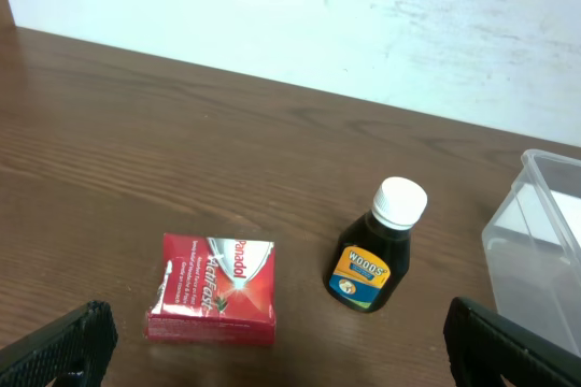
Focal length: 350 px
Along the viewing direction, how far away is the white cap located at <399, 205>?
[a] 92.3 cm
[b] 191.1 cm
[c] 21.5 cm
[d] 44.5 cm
c
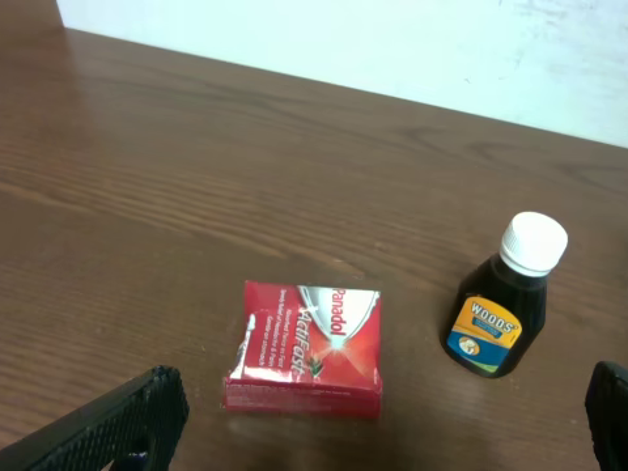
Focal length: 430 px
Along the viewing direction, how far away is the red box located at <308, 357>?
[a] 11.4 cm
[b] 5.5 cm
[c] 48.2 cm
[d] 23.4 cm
d
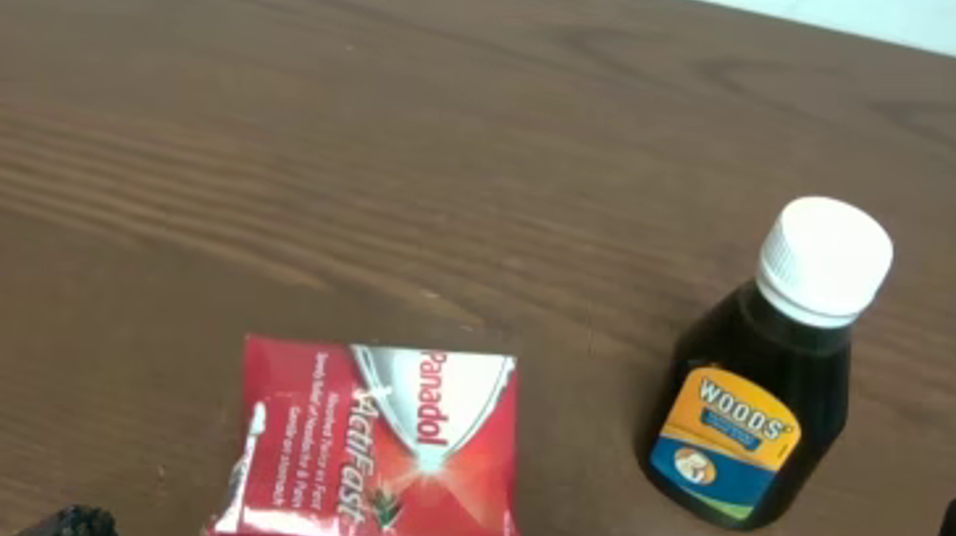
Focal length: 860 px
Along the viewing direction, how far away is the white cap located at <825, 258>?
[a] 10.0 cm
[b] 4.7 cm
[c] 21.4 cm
c
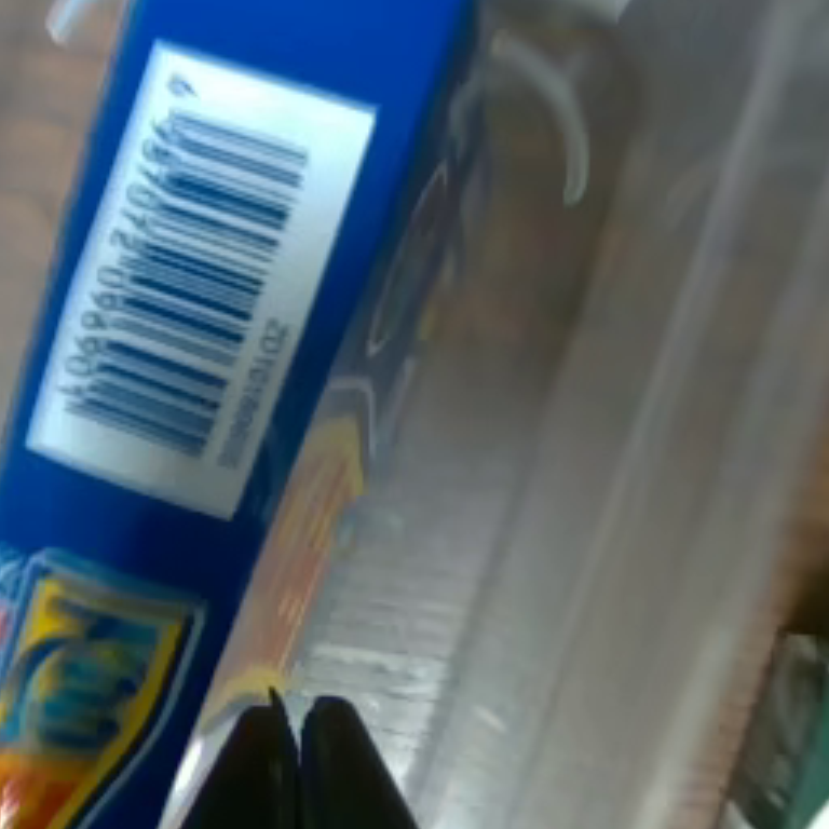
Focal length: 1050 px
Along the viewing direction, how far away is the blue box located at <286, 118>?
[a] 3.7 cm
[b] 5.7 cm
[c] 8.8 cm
c
